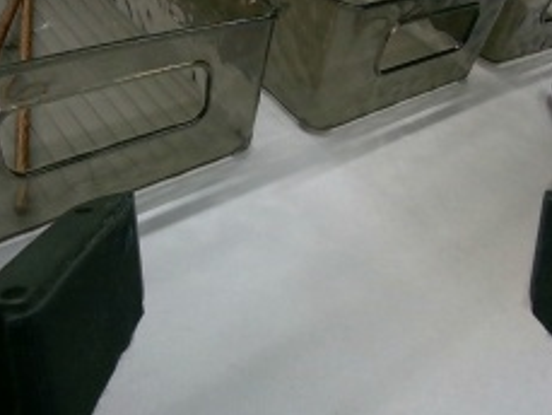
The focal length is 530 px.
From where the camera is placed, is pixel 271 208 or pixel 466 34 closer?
pixel 271 208

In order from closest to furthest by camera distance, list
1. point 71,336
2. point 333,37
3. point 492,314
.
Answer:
point 71,336 < point 492,314 < point 333,37

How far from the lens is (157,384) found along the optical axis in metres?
0.181

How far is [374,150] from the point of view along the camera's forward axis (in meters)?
0.287

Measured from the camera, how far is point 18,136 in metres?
0.240

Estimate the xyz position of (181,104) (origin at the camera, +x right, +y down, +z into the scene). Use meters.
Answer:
(-0.050, -0.055, 0.280)

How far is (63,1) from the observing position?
33.4cm

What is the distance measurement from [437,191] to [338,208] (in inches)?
2.33

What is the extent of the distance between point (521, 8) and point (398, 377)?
27.5 cm

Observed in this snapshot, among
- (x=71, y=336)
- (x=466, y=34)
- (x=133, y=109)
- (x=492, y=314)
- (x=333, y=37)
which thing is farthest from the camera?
(x=466, y=34)

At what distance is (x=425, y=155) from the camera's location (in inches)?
11.50

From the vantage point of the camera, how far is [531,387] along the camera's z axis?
20.3 cm

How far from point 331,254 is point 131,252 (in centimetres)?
14.7

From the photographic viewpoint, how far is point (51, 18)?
0.317 meters

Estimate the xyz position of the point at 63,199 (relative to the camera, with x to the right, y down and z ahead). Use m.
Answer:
(-0.084, -0.003, 0.210)

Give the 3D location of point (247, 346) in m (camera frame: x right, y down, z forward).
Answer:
(-0.010, 0.051, 0.196)

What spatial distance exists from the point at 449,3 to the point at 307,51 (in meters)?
0.086

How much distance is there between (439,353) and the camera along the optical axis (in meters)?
0.207

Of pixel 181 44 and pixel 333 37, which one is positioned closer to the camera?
pixel 181 44

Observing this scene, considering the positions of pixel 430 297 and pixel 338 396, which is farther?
pixel 430 297

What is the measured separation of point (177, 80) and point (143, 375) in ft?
0.558

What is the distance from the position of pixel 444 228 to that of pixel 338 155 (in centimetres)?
6.7

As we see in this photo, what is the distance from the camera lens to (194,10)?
0.876ft
